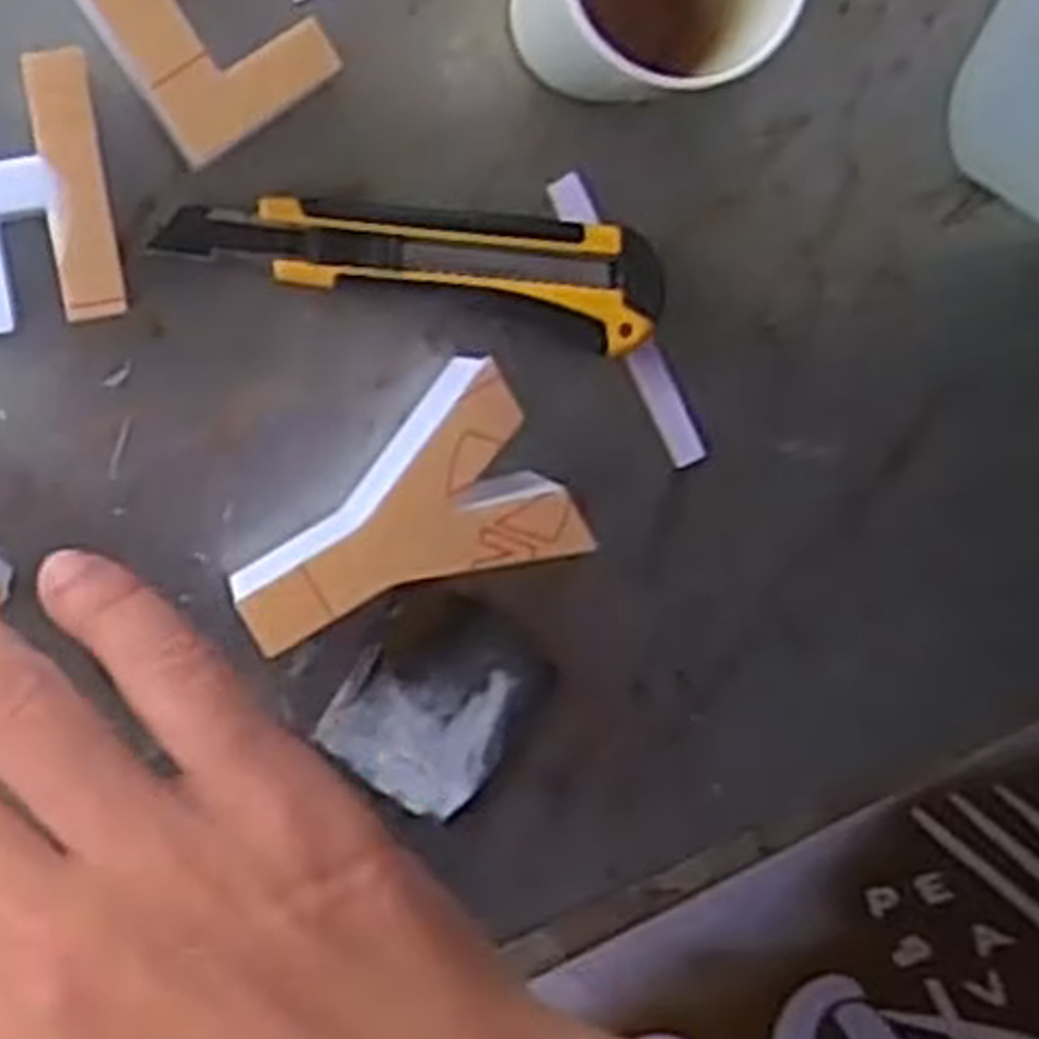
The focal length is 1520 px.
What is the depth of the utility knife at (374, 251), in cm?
50.4
